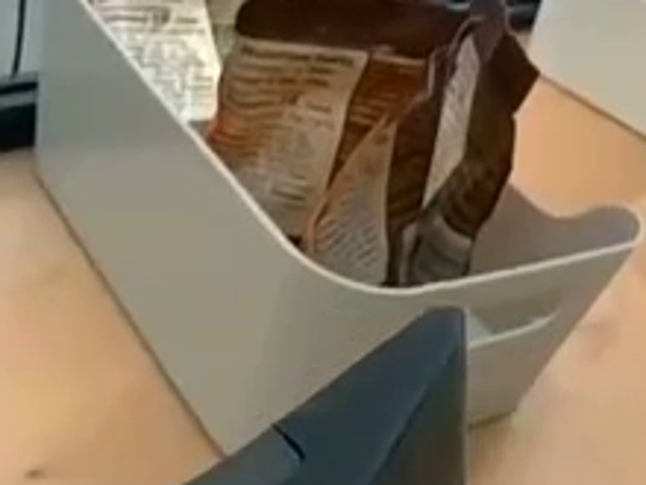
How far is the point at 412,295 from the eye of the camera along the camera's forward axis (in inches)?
9.44

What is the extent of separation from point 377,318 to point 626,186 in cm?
31.3

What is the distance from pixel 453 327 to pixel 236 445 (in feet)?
0.629

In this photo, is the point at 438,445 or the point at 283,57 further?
the point at 283,57

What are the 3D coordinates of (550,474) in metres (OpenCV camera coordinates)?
(0.076, 0.078, 0.313)

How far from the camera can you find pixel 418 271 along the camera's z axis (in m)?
0.293

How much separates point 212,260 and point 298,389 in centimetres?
4.2

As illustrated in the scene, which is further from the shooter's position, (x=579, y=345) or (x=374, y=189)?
(x=579, y=345)

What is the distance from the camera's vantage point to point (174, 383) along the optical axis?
302 millimetres

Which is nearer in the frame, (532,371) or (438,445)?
(438,445)

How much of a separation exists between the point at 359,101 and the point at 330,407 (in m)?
0.206

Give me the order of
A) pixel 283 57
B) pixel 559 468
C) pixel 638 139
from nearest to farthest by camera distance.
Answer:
pixel 283 57
pixel 559 468
pixel 638 139

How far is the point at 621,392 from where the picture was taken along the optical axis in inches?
14.16

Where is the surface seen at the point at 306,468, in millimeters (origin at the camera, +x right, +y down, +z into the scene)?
(-1, 16, 71)

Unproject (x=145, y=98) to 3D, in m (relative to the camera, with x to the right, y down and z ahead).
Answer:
(-0.048, -0.041, 0.282)

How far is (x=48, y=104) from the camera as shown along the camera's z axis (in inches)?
13.53

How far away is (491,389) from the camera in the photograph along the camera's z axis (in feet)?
1.017

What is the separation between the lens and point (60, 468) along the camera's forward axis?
0.267 metres

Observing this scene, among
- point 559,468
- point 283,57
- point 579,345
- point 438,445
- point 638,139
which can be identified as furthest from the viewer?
point 638,139

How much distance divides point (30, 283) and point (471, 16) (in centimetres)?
15.9

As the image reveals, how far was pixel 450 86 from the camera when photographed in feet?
0.896

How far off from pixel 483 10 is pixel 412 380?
0.698 ft

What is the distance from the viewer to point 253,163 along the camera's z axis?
0.939 ft
